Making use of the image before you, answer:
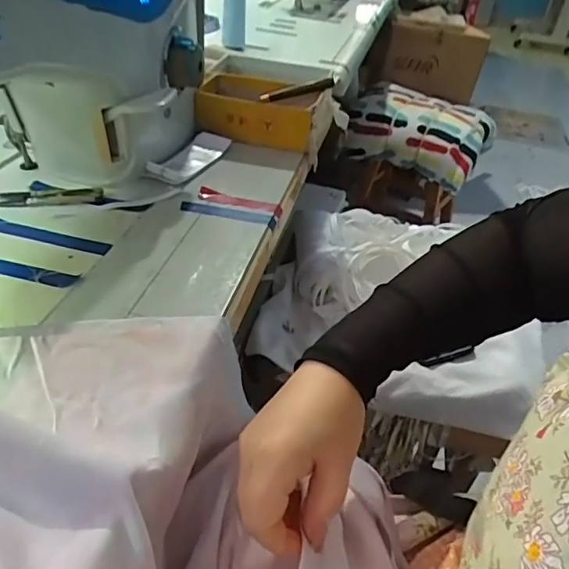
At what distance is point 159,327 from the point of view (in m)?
0.366

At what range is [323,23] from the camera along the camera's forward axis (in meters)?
1.554

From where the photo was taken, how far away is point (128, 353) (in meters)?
0.345

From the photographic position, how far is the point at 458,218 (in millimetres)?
2343

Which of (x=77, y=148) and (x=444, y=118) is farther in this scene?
(x=444, y=118)

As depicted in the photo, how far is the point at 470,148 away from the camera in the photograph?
161.6 cm

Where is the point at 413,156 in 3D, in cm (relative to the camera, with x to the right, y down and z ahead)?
(42.1, -41.6, 166.8)

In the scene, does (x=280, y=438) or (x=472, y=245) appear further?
(x=472, y=245)

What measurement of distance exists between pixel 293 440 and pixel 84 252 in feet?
0.836

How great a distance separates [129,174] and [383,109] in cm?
140.0

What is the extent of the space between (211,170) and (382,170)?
149.9cm

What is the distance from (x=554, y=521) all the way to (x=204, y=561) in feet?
0.946

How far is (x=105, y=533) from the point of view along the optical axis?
25.3 centimetres

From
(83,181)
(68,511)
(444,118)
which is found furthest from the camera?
(444,118)

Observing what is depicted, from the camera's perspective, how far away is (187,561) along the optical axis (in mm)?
392

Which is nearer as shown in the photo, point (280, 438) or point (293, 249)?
point (280, 438)

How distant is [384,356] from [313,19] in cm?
146.8

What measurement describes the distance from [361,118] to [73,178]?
1.419 metres

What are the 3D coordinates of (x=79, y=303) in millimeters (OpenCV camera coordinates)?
(-151, 14, 377)

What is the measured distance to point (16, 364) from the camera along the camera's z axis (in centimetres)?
32.7

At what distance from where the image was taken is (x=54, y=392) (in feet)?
1.033

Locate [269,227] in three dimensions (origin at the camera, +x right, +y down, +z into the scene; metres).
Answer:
(-0.014, -0.054, 0.485)

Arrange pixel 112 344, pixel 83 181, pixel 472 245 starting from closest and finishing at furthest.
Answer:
pixel 112 344 → pixel 472 245 → pixel 83 181
